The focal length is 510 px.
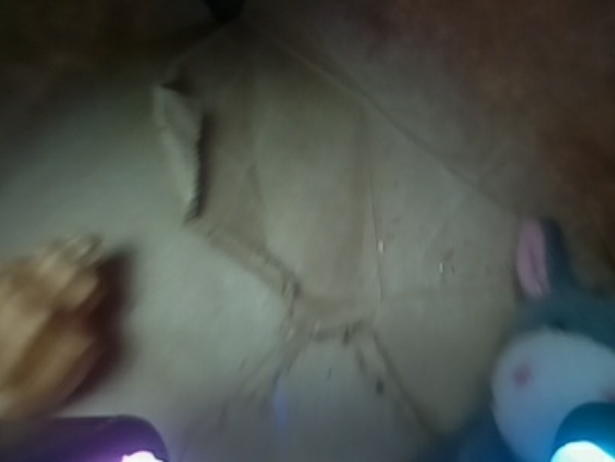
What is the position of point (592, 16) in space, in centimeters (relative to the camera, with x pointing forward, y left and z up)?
(9.6, -5.6, 4.3)

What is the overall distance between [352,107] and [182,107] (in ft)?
0.15

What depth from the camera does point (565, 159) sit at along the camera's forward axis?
0.13 metres

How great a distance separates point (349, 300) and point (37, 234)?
0.263 ft

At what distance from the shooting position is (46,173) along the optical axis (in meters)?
0.13

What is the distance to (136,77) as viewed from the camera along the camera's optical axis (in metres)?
0.14

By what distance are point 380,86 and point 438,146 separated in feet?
0.07

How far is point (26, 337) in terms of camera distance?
100mm

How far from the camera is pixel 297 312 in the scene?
12.8cm

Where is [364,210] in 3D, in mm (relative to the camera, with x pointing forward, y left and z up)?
(135, -15, 6)

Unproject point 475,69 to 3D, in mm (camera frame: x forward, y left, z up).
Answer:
(127, -42, 41)

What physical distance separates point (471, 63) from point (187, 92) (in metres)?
0.07

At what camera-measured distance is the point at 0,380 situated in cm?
10.0

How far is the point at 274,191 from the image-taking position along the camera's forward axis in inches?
5.22

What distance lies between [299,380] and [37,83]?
0.10 meters

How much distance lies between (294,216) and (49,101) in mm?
69

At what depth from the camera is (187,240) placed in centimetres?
13.4

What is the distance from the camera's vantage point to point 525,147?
0.426 feet
